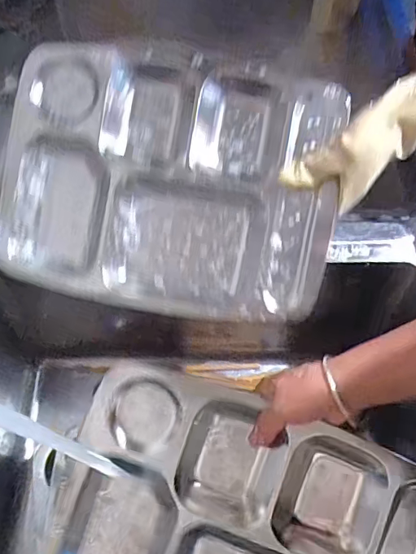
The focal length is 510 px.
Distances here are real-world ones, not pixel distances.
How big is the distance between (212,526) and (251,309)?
0.215 meters

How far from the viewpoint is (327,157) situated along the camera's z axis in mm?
501

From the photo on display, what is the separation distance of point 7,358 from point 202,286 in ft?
1.178

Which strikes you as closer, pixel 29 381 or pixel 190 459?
pixel 190 459

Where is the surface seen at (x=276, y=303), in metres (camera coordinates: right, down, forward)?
(0.070, 0.028, 0.524)

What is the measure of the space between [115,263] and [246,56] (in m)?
0.756

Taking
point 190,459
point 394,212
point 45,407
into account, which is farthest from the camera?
point 45,407

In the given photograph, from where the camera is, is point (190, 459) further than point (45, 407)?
No

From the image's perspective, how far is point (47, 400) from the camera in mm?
756

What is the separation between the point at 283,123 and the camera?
0.545m

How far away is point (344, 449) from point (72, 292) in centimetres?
31.9

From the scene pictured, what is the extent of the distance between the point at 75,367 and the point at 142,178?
0.353 metres

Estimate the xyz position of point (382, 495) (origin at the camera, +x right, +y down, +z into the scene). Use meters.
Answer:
(0.158, 0.198, 0.453)

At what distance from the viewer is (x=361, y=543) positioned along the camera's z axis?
0.451 meters

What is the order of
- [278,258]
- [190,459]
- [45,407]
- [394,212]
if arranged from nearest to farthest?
[190,459] → [278,258] → [394,212] → [45,407]

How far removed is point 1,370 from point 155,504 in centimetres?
36.6

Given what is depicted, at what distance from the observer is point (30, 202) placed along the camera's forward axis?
0.564 m

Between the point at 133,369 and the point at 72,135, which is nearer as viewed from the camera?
the point at 133,369

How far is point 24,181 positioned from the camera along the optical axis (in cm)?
55.8

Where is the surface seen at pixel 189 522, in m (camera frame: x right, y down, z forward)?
(-0.018, 0.234, 0.471)

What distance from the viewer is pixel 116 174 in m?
0.548

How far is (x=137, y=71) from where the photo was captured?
54.2cm

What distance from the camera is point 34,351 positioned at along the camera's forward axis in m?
0.749
